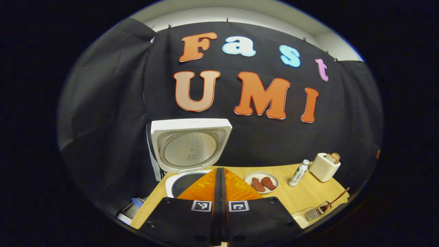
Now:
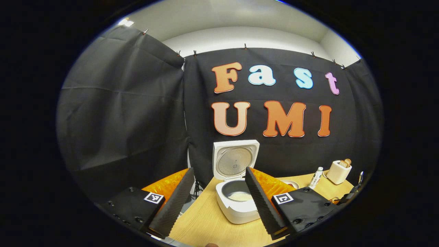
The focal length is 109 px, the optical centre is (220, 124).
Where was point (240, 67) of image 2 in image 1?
[215, 36]
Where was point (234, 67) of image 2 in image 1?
[207, 36]
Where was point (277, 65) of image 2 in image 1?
[261, 39]
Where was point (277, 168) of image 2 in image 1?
[251, 155]
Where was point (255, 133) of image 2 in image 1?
[225, 110]
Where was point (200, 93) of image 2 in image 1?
[165, 64]
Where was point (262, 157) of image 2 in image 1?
[233, 140]
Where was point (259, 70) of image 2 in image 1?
[237, 40]
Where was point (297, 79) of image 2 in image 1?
[282, 55]
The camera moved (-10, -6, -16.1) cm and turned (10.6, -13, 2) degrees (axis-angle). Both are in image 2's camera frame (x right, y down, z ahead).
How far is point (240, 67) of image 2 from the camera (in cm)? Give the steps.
Match in image 1: (215, 36)
Lens distortion: too large to triangulate
Depth ≈ 86.0 cm
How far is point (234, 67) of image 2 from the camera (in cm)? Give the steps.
Match in image 1: (207, 36)
Lens distortion: too large to triangulate
Depth ≈ 87.4 cm
